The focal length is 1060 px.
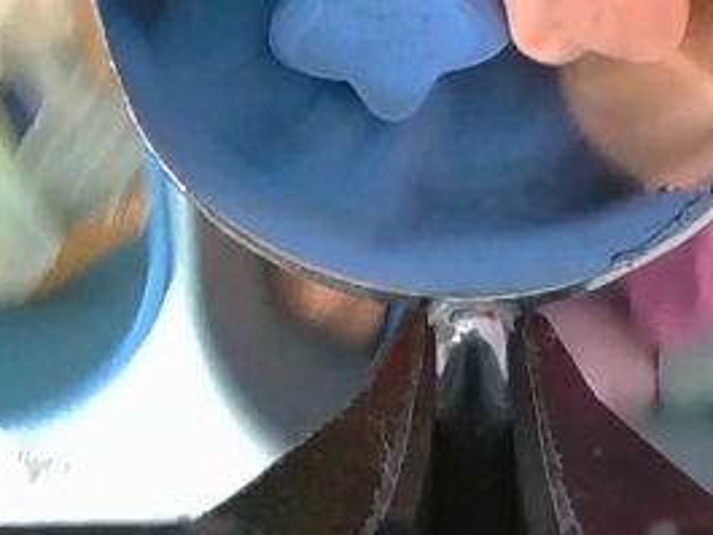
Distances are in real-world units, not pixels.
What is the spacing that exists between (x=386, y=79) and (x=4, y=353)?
7.4 cm

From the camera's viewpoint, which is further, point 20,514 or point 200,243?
point 20,514

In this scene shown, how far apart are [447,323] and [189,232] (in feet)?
0.109

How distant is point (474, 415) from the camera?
0.109m

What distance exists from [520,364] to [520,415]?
1.7cm

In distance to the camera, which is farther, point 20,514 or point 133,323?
point 20,514

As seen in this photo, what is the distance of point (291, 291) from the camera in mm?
149

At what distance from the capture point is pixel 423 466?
0.091m

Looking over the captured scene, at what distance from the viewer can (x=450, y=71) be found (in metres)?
0.124

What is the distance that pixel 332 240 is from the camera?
12.6cm

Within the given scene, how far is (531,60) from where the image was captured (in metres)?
0.122

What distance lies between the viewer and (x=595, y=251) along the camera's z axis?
123mm

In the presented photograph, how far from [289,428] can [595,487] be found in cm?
6.5

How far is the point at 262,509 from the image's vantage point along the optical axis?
0.272 ft

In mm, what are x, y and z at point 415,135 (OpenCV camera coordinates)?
(7, -16, 127)

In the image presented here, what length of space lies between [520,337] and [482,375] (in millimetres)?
11

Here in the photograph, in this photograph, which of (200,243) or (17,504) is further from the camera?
(17,504)

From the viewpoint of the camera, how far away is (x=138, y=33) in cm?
12.1

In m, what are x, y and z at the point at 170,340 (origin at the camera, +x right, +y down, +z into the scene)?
(-0.032, 0.012, 0.189)

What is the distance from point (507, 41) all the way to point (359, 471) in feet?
0.184

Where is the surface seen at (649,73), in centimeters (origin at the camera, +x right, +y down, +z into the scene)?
(3.5, -2.3, 12.0)
